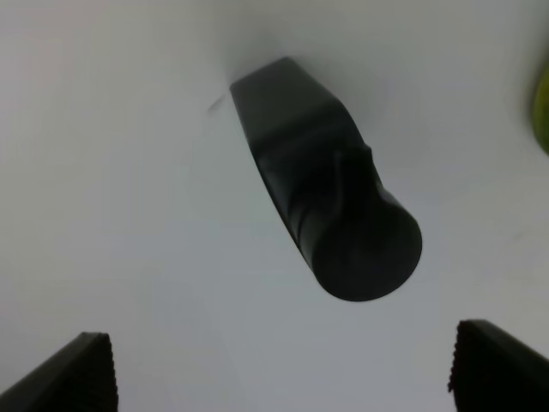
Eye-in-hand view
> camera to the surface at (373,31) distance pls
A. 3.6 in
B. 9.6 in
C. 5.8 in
B. 9.6 in
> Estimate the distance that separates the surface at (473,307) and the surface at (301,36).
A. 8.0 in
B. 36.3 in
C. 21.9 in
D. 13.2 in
A. 8.0 in
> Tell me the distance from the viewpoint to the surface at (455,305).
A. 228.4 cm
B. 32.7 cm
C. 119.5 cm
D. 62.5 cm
B. 32.7 cm
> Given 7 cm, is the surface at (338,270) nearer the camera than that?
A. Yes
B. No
B. No
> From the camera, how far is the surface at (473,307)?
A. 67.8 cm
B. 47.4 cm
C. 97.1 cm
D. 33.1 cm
D. 33.1 cm
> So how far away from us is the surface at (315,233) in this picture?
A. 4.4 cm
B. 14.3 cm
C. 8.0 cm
B. 14.3 cm
